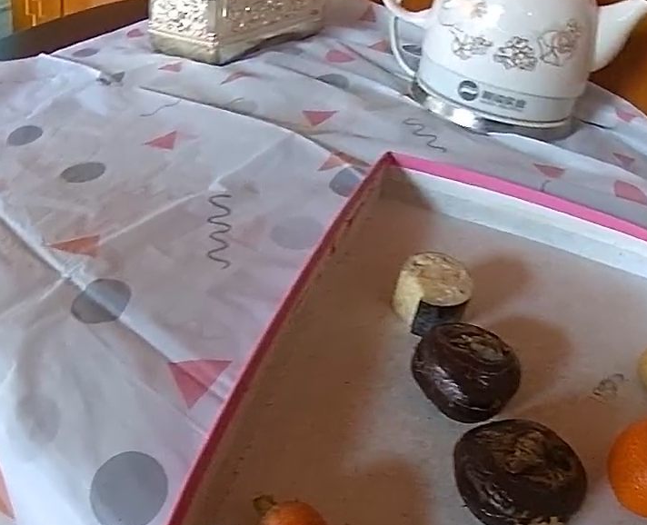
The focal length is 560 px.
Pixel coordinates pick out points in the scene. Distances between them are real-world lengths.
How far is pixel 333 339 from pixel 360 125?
0.23 meters

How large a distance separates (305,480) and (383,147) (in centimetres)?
25.2

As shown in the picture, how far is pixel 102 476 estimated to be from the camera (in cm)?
18.1

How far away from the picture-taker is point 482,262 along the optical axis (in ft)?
0.95

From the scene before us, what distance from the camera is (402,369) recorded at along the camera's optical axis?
224 mm

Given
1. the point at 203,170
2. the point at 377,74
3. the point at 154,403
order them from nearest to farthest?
the point at 154,403 → the point at 203,170 → the point at 377,74

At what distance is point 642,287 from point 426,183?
0.458 feet

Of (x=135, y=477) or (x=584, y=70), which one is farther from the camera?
(x=584, y=70)

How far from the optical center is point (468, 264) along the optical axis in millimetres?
285

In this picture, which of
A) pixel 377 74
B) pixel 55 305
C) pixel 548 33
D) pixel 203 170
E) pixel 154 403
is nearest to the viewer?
pixel 154 403

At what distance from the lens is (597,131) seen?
1.582 feet

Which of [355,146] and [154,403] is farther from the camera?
[355,146]

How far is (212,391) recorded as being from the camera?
0.693 feet

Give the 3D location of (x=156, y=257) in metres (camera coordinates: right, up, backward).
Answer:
(-0.085, 0.005, -0.277)

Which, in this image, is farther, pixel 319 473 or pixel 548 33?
pixel 548 33

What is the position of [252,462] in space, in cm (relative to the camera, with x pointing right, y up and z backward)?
(-2.7, -6.8, -18.5)

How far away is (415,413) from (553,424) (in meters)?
0.06

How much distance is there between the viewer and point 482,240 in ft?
1.00

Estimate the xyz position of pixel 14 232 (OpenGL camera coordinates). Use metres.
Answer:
(-0.180, 0.026, -0.290)

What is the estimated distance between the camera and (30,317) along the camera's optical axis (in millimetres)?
238

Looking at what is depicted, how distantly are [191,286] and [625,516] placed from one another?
0.21 m

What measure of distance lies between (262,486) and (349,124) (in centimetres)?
30.0

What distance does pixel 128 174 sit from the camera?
1.133 ft
